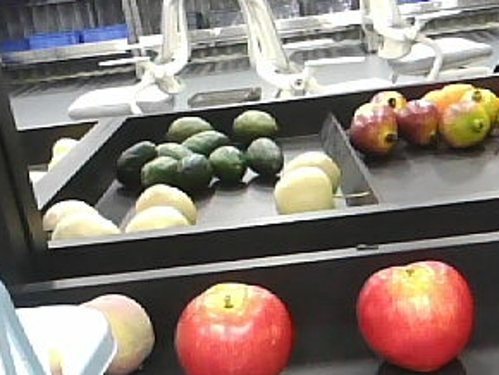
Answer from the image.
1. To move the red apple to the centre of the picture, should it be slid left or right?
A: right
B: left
B
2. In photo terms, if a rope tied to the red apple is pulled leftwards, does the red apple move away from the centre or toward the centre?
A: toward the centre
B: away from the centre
A
